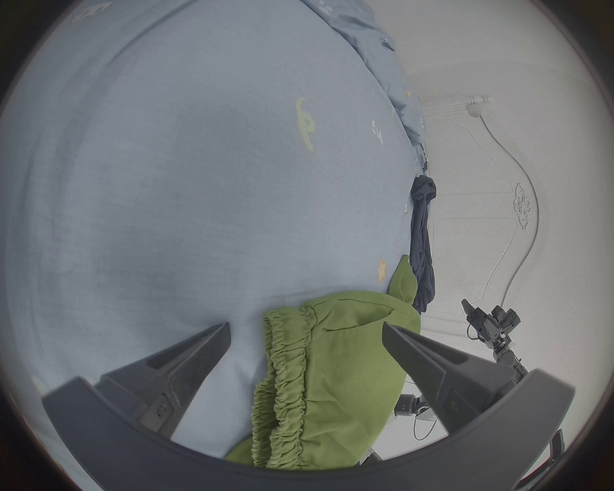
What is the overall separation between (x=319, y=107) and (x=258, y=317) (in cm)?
18.7

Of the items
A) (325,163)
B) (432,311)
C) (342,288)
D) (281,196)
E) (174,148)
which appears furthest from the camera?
(432,311)

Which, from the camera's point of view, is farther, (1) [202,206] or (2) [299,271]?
(2) [299,271]

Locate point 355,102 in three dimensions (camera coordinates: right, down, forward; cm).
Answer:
(7.2, -21.1, 19.1)

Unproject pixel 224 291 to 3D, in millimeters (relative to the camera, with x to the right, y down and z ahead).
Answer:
(-43, 24, 80)

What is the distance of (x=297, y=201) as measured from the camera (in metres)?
0.12

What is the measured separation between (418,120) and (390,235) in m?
0.57

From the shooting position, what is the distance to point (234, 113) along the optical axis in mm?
77

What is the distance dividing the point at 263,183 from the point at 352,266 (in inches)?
5.00

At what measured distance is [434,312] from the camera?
2.354 ft

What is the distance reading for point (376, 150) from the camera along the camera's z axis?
23.7 centimetres

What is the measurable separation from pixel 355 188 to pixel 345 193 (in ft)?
0.08

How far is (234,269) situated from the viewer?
0.08m

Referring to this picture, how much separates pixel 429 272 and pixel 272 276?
0.63 metres

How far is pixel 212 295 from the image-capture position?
0.07 m

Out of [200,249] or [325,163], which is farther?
[325,163]

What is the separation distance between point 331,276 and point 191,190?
0.405 ft

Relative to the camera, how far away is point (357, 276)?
18.7 cm

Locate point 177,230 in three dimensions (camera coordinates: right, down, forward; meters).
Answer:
(-0.058, -0.007, 0.063)

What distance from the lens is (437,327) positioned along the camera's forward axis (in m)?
0.69

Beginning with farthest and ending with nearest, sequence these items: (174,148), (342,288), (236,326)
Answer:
(342,288) → (236,326) → (174,148)

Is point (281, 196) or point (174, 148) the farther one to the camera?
point (281, 196)

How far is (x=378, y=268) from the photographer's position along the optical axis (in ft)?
0.78
